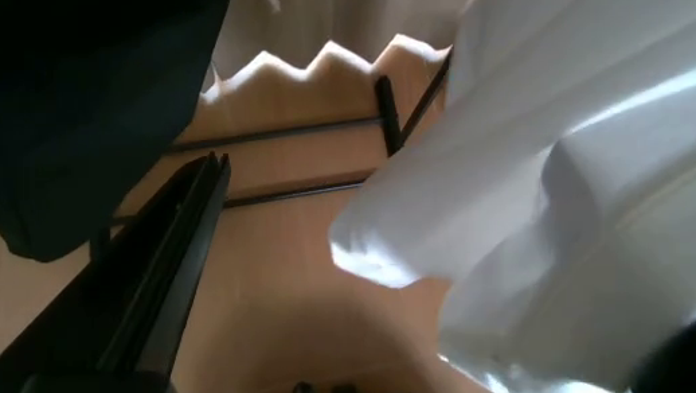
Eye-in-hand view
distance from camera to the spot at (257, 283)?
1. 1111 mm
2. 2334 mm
1
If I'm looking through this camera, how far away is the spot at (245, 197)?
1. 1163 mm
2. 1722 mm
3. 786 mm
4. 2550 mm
1
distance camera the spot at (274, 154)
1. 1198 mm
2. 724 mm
1
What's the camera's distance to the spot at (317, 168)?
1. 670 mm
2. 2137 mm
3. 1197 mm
3
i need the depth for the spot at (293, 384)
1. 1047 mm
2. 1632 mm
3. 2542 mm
1
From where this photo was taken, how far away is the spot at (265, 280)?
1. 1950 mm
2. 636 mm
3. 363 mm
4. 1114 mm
4
